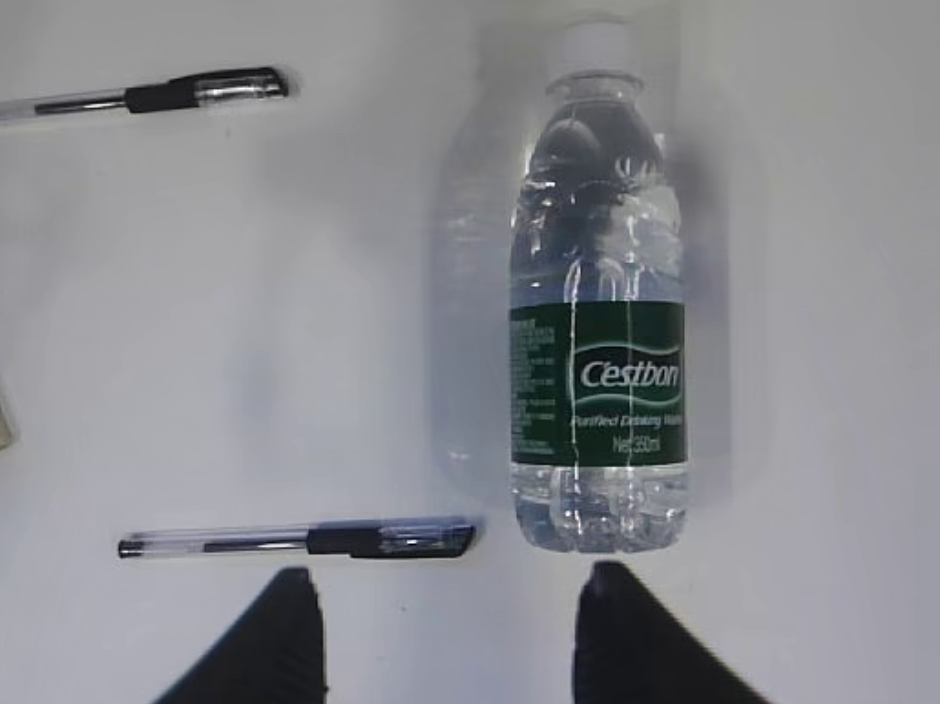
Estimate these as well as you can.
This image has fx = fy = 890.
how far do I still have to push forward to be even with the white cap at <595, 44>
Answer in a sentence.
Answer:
Along where the gripper points, the separation between its tips and the white cap at <595, 44> is 0.219 m.
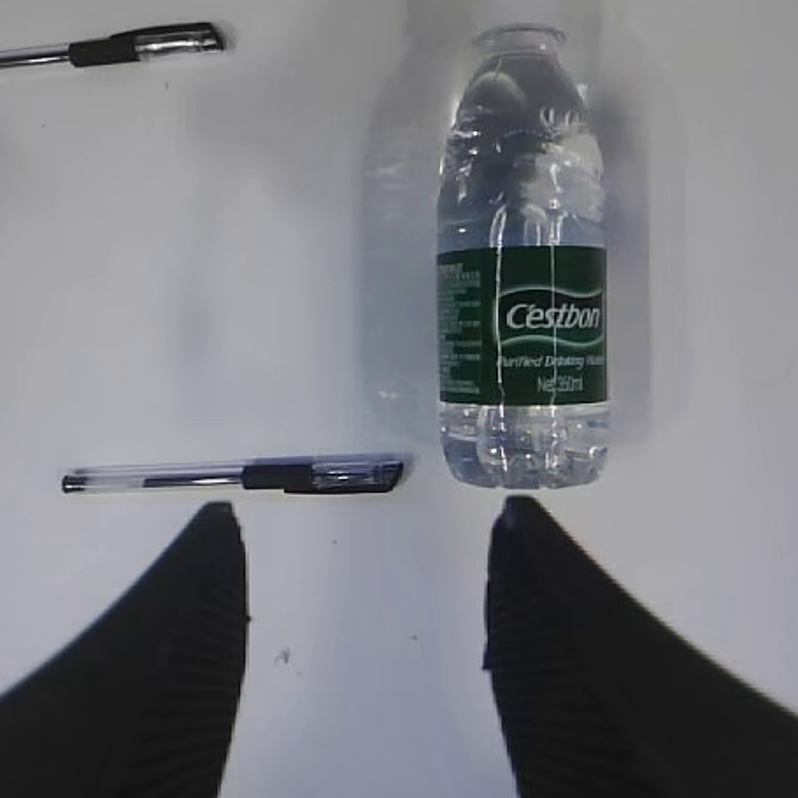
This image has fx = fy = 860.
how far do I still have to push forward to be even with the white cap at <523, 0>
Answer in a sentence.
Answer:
Along where the gripper points, the separation between its tips and the white cap at <523, 0> is 0.219 m.
